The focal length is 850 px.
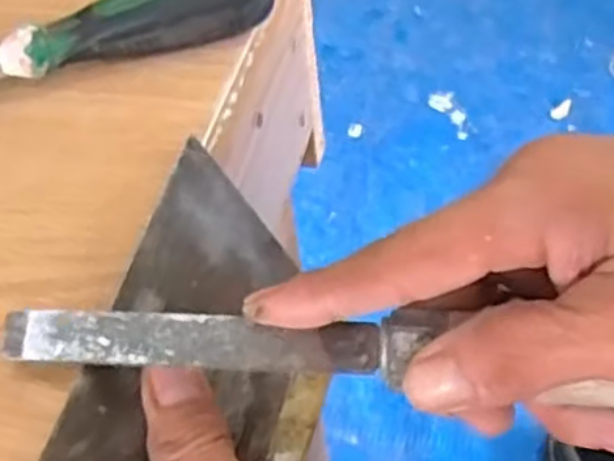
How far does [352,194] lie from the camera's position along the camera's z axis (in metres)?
1.214

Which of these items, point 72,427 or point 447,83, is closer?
point 72,427

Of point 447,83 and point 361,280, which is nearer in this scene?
point 361,280

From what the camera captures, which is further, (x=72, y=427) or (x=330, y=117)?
(x=330, y=117)

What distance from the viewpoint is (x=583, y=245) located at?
22.0 centimetres

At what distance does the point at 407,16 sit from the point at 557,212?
52.36 inches

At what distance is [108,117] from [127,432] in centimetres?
13.6

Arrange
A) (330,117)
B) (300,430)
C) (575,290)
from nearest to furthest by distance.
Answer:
(575,290) < (300,430) < (330,117)

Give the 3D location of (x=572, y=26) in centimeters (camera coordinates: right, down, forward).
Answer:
(45.4, -34.6, 144.8)

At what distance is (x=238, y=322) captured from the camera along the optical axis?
0.857ft

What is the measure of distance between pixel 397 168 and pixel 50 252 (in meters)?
0.973

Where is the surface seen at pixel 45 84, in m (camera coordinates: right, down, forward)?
(-0.107, -0.059, 0.361)

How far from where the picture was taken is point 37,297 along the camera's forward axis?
11.33 inches

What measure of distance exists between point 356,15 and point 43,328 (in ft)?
4.411

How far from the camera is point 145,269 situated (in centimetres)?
29.3

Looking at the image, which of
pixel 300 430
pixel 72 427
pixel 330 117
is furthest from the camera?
pixel 330 117

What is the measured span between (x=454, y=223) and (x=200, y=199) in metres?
0.121

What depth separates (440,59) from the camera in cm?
140.4

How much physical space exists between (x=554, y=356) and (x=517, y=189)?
4.5cm

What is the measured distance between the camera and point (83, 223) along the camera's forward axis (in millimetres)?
311

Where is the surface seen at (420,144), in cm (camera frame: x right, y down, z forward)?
(16.8, -12.5, 125.2)

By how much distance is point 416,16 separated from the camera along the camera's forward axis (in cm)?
150.1

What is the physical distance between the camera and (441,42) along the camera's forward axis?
1.442m
